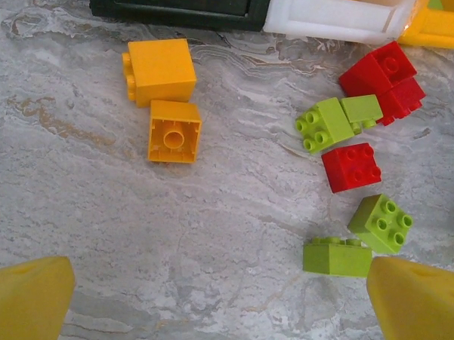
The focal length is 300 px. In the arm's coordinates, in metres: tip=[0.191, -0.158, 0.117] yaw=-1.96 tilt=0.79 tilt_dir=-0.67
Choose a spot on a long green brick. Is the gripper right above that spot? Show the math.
Long green brick: pixel (332, 255)
Spot straight below the gripper: (175, 265)
Gap right in the image ≈ 0.092 m
Gap up in the image ≈ 0.005 m
Image right, in the arm's axes = (cos(yaw), sin(yaw)) = (cos(-1.96), sin(-1.96)) = (-0.379, -0.925)
Image up, in the arm's axes = (-sin(yaw), cos(yaw)) = (0.925, -0.379)
Move = gap right · image right + gap up · image up = 0.092 · (-0.379, -0.925) + 0.005 · (0.925, -0.379) = (-0.030, -0.087) m
Target = tip + move = (0.191, -0.158) + (-0.030, -0.087) = (0.161, -0.245) m
Length of the move = √((-0.030)² + (-0.087)²) = 0.092 m
Lined up (within 0.02 m)? 0.092 ≥ 0.02, so no
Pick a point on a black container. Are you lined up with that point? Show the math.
Black container: pixel (196, 4)
Spot straight below the gripper: (175, 265)
Gap right in the image ≈ 0.001 m
Gap up in the image ≈ 0.170 m
Image right, in the arm's axes = (cos(yaw), sin(yaw)) = (cos(-1.96), sin(-1.96)) = (-0.379, -0.925)
Image up, in the arm's axes = (-sin(yaw), cos(yaw)) = (0.925, -0.379)
Move = gap right · image right + gap up · image up = 0.001 · (-0.379, -0.925) + 0.170 · (0.925, -0.379) = (0.157, -0.065) m
Target = tip + move = (0.191, -0.158) + (0.157, -0.065) = (0.348, -0.223) m
Length of the move = √(0.157² + (-0.065)²) = 0.170 m
Lined up (within 0.02 m)? 0.170 ≥ 0.02, so no
